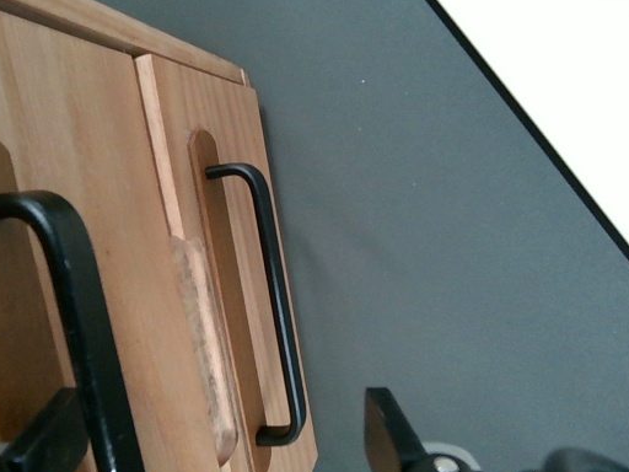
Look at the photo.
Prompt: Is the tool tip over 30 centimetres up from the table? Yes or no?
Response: No

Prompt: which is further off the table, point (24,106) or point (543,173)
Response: Point (24,106)

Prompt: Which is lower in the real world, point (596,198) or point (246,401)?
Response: Point (596,198)

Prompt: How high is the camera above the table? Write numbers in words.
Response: Thirty-eight centimetres

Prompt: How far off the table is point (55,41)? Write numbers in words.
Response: Twenty-two centimetres

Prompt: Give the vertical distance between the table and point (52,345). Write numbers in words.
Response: Twenty-six centimetres

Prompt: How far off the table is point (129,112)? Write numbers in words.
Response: Eighteen centimetres

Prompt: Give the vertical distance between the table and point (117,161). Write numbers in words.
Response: Twenty centimetres

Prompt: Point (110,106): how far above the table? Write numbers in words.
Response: Nineteen centimetres

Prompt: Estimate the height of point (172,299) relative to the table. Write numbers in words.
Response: Eighteen centimetres

